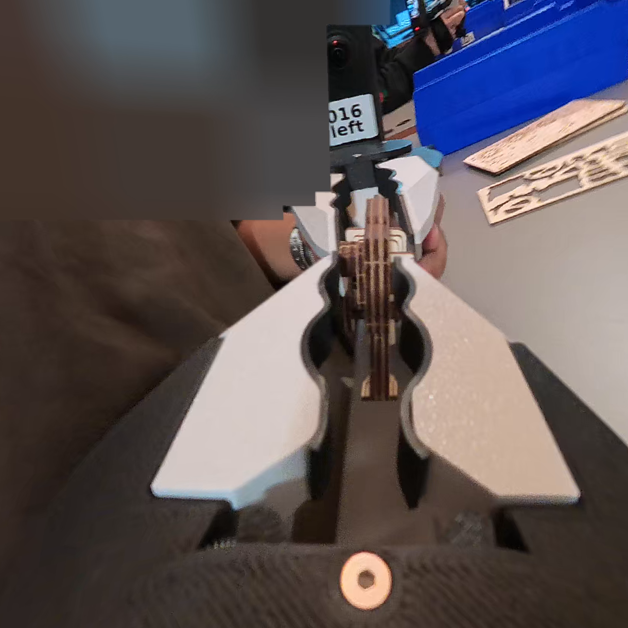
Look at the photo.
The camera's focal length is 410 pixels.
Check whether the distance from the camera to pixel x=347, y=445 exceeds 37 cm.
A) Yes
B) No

B) No

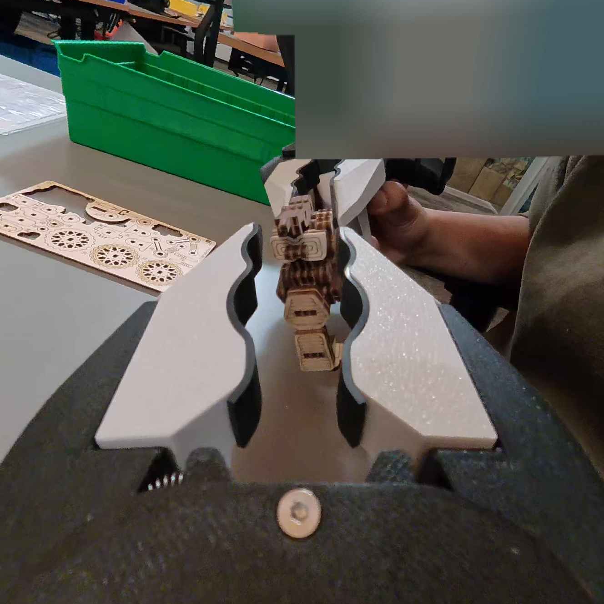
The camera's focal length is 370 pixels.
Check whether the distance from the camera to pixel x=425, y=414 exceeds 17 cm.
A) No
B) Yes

A) No

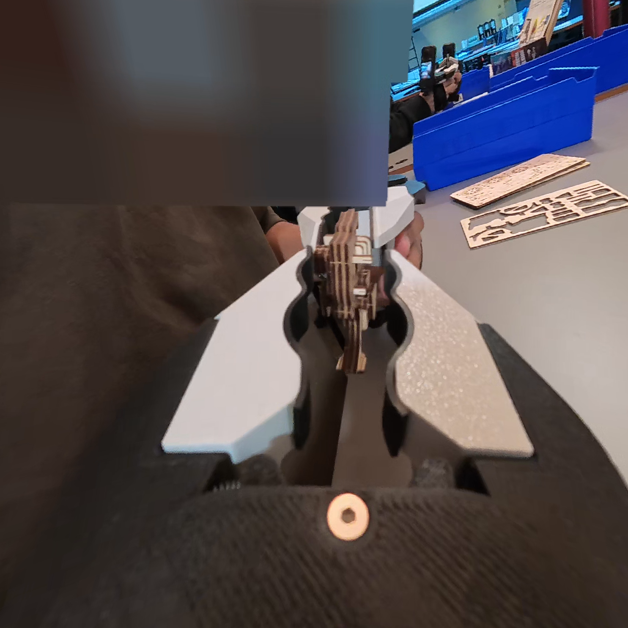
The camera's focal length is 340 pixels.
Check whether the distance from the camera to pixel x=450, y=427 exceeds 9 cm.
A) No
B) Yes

A) No

